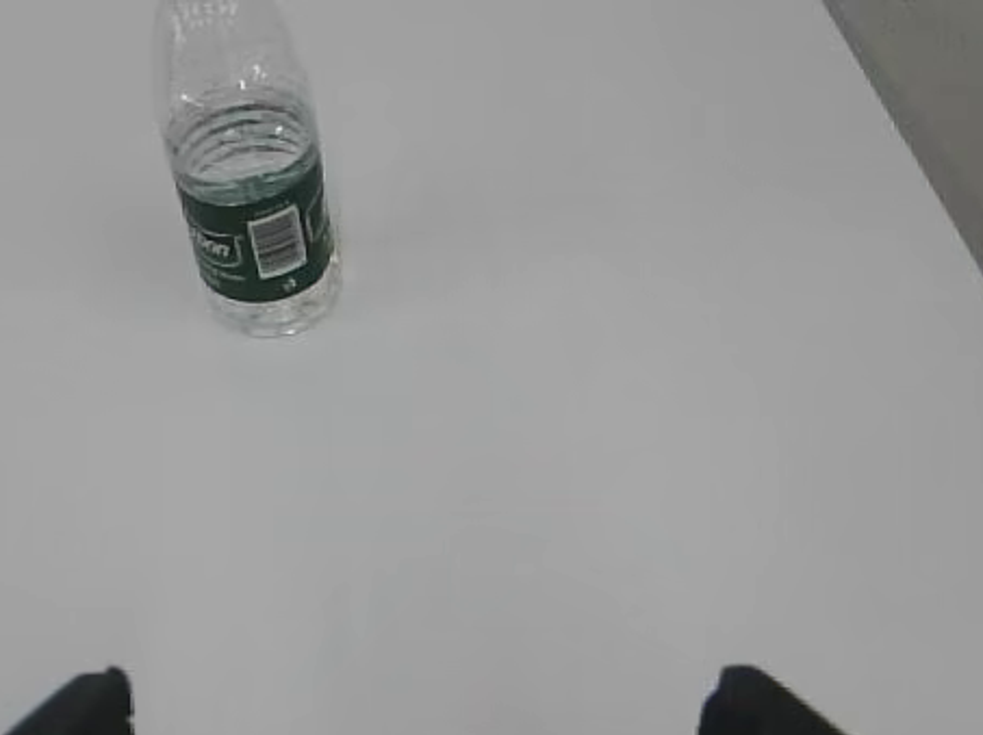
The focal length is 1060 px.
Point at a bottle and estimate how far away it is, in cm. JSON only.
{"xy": [248, 187], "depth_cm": 40.1}
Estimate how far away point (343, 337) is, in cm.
46.8
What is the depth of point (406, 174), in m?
0.531
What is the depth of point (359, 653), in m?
0.375
